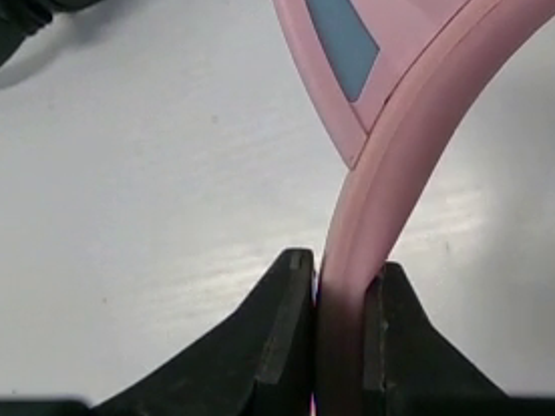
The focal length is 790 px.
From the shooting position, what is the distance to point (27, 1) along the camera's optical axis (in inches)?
12.48

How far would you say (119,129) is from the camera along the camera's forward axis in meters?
0.348

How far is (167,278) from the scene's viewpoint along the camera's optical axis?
1.106ft

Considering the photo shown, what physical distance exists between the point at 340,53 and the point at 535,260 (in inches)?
7.20

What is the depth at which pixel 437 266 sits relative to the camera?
300mm

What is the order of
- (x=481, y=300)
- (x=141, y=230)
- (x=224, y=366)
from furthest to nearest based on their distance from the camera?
(x=141, y=230) > (x=481, y=300) > (x=224, y=366)

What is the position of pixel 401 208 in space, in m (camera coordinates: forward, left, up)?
(0.129, -0.020, 0.000)

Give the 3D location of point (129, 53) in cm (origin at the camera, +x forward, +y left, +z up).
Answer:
(34.8, 6.3, 6.7)

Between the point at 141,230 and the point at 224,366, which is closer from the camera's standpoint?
the point at 224,366

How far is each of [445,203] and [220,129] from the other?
0.324 ft

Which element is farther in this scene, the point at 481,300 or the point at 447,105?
the point at 481,300

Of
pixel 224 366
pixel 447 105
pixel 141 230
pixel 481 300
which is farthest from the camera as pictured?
pixel 141 230

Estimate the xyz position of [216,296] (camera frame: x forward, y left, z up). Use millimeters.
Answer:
(330, 24, -36)

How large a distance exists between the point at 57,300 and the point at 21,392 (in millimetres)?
43

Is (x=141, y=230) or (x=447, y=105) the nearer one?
(x=447, y=105)

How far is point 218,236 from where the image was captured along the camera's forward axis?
13.02 inches

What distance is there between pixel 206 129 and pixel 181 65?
3.0 centimetres

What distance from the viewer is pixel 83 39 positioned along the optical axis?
356 millimetres

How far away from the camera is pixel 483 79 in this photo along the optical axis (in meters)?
0.130

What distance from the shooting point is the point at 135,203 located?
0.344 metres

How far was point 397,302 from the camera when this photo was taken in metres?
0.116

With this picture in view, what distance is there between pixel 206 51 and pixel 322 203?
83 mm

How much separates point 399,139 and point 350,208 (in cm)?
1.4
